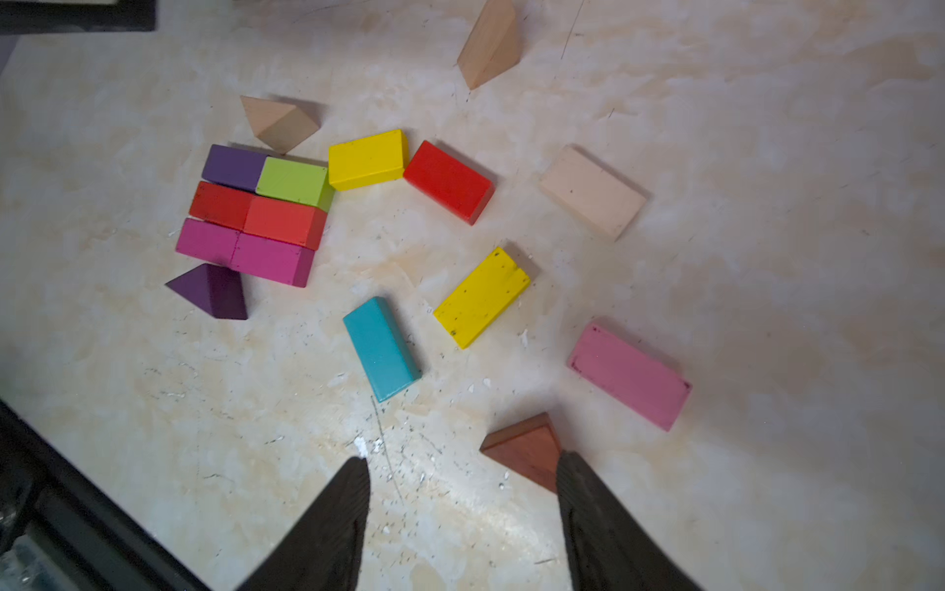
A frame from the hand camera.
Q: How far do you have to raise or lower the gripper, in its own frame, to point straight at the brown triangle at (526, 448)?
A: down: 6.9 cm
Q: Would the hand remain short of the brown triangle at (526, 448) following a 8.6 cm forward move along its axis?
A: no
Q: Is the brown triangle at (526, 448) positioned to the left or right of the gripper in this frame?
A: right
